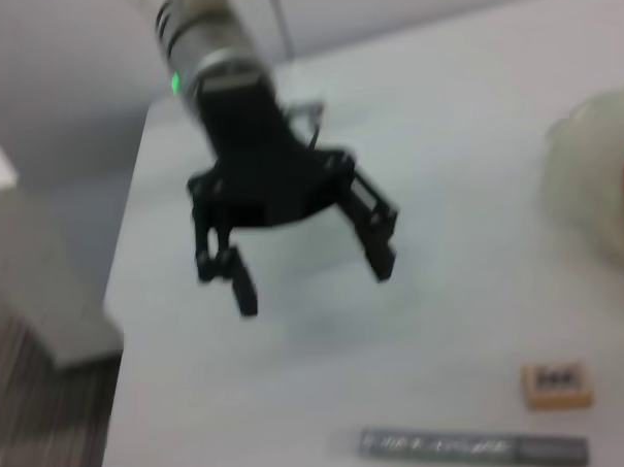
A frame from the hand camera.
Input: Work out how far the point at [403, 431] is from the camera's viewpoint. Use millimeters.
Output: 335 mm
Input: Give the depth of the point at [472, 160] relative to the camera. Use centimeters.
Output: 53.5 cm
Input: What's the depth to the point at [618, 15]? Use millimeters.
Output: 693 mm
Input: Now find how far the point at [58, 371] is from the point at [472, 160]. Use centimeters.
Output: 126.0 cm
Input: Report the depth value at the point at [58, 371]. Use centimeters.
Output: 148.3 cm
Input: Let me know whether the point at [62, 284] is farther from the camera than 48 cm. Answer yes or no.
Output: Yes
